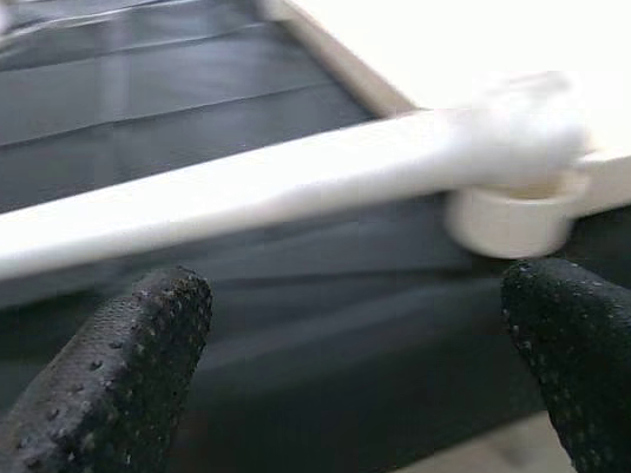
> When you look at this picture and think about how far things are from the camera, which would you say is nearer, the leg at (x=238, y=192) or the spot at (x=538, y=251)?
leg at (x=238, y=192)
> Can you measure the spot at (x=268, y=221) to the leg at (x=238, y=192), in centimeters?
1.9
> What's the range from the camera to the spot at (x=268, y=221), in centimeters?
20.1
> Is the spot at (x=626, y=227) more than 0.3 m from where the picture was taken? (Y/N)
N.
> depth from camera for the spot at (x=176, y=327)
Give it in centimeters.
8.0
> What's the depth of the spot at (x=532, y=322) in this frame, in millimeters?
87
